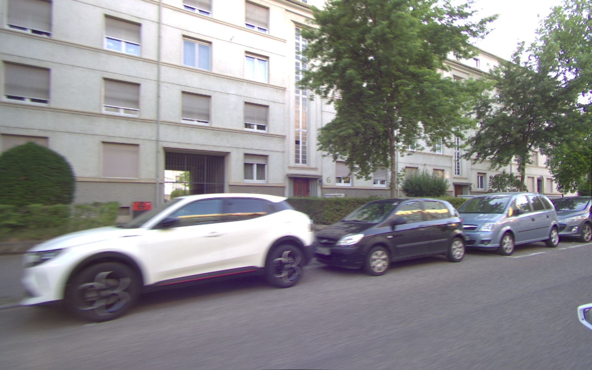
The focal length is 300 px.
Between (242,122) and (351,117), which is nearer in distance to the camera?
(351,117)

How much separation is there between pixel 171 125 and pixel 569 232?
17.5m

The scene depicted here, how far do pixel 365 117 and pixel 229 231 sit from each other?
7644 millimetres

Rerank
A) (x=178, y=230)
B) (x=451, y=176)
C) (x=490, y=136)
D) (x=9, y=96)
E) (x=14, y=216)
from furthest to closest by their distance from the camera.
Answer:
(x=451, y=176) > (x=490, y=136) > (x=9, y=96) > (x=14, y=216) > (x=178, y=230)

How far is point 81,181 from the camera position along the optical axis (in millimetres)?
14066

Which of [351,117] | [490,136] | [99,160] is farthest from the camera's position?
[490,136]

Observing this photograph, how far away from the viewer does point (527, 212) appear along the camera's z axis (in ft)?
27.8

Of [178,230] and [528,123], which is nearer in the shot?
[178,230]

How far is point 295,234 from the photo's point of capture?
5.13 meters

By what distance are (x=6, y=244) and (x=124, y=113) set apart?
9.39 metres

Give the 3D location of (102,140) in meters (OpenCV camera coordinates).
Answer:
(-9.45, -2.19, 14.67)

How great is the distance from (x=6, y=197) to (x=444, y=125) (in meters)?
15.0

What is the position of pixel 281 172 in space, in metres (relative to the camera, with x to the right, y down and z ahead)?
(-1.04, -0.89, 19.36)

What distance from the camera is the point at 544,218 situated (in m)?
8.90

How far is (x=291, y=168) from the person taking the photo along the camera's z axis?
65.1 ft

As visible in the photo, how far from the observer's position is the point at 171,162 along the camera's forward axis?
75.3 ft

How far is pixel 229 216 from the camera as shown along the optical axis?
15.0 ft

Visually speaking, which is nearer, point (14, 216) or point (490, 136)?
point (14, 216)

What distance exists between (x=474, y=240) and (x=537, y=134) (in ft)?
40.2

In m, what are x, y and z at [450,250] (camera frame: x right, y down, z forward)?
(3.44, 1.38, 6.88)

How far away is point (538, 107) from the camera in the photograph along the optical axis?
1558cm

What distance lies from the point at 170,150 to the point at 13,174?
8463 mm

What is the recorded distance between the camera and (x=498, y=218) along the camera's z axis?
7.78 meters
